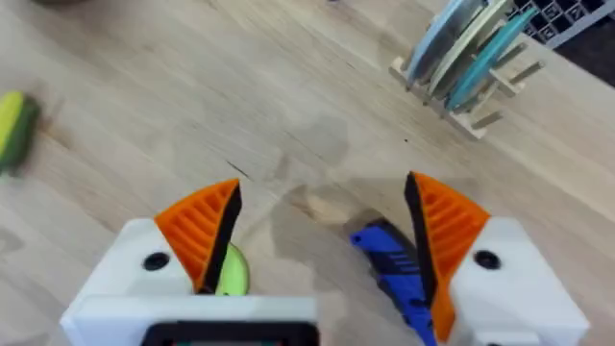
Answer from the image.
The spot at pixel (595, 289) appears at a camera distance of 14.8in.
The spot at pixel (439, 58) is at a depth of 12.6in.
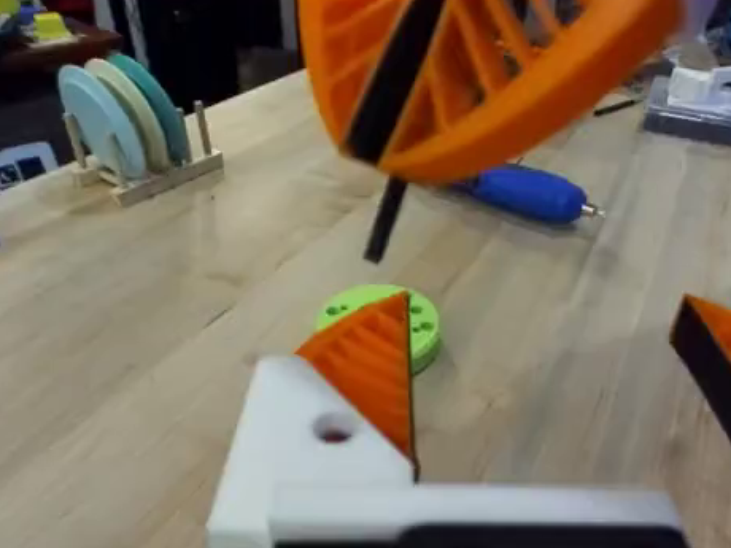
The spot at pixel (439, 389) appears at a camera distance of 15.1in.
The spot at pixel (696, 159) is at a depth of 27.5in.
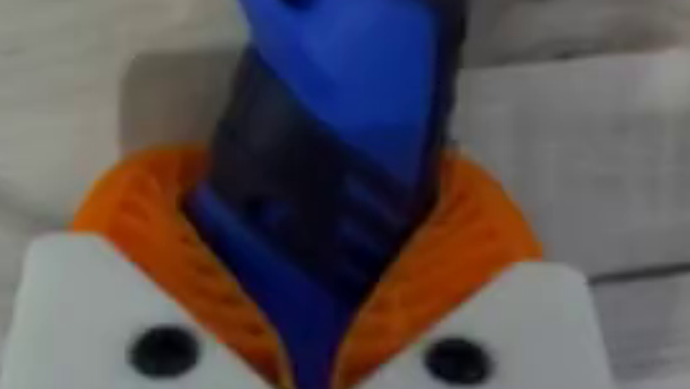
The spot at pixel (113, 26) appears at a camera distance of 7.2in.
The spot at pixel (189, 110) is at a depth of 7.6in.
